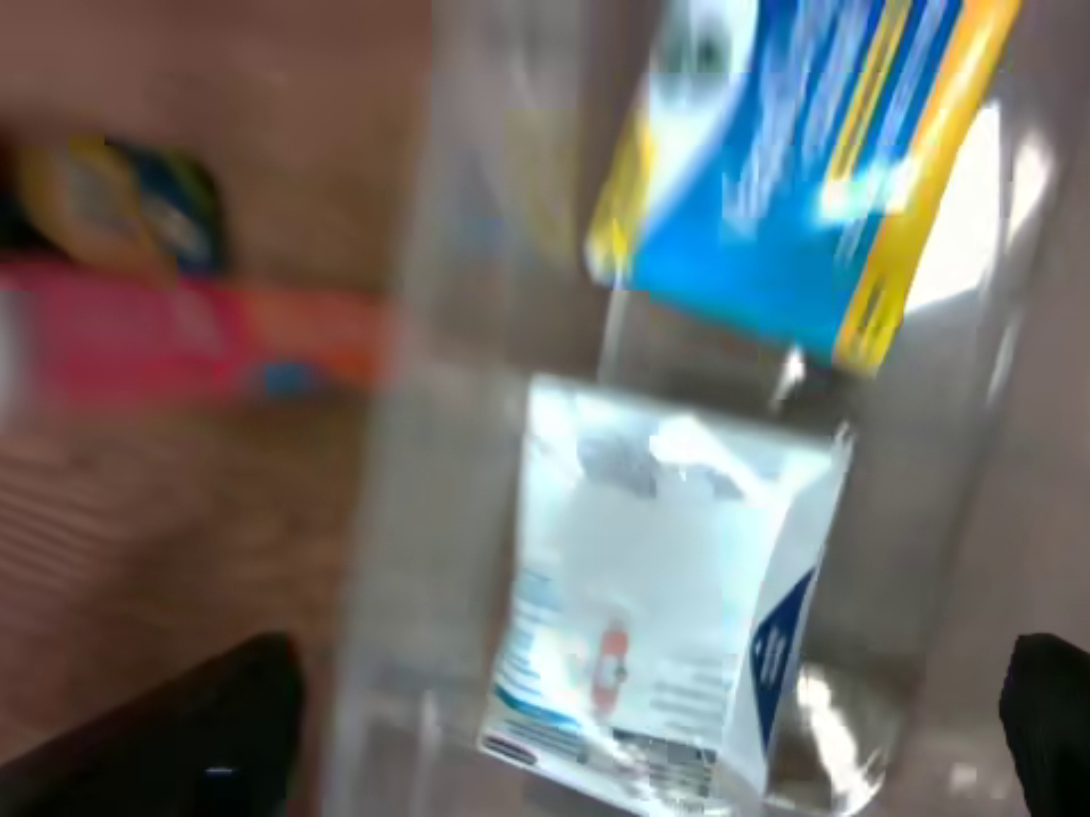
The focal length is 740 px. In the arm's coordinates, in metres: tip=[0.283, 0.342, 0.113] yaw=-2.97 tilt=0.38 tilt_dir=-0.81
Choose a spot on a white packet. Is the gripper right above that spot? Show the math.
White packet: pixel (677, 500)
Where the gripper would land: (716, 517)
Offset right in the image: about -0.009 m
Offset up in the image: about 0.004 m
Image right, in the arm's axes = (cos(yaw), sin(yaw)) = (cos(-2.97), sin(-2.97)) = (-0.985, -0.171)
Image up, in the arm's axes = (-sin(yaw), cos(yaw)) = (0.171, -0.985)
Move = offset right * image right + offset up * image up = -0.009 * (-0.985, -0.171) + 0.004 * (0.171, -0.985) = (0.010, -0.002) m
New position = tip + move = (0.283, 0.342) + (0.010, -0.002) = (0.293, 0.340) m
Distance to move = sqrt(0.010^2 + (-0.002)^2) = 0.010 m
Lined up (within 0.02 m)? 0.010 < 0.02, so yes
